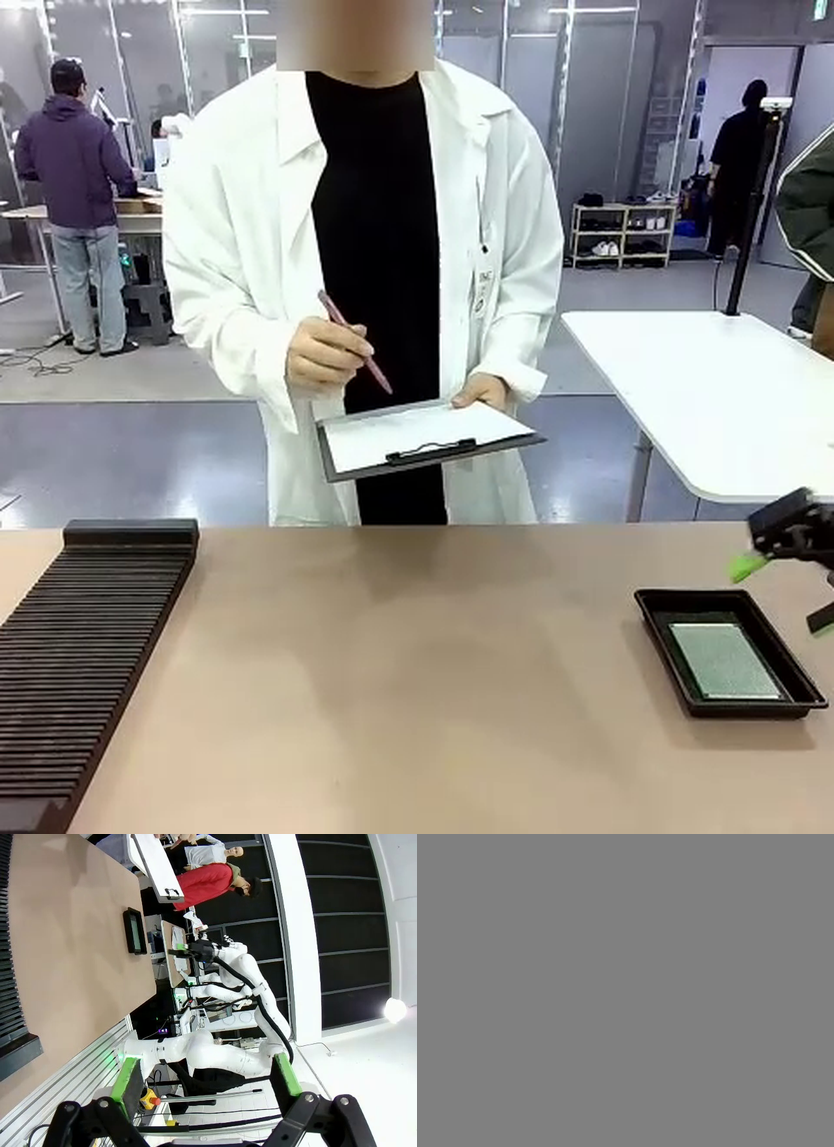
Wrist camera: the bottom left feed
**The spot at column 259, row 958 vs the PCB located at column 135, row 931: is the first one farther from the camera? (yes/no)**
yes

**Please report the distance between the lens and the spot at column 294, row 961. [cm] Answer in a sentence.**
The z-distance from the camera to the spot at column 294, row 961 is 444.7cm.

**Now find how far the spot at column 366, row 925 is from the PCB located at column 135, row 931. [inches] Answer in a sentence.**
The distance separating the PCB located at column 135, row 931 and the spot at column 366, row 925 is roughly 207.9in.

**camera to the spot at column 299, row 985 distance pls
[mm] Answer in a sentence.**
The camera is separated from the spot at column 299, row 985 by 4520mm.

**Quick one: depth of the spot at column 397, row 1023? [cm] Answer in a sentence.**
Measured from the camera, the spot at column 397, row 1023 is 432.2cm away.

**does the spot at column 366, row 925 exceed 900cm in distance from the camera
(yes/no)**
no

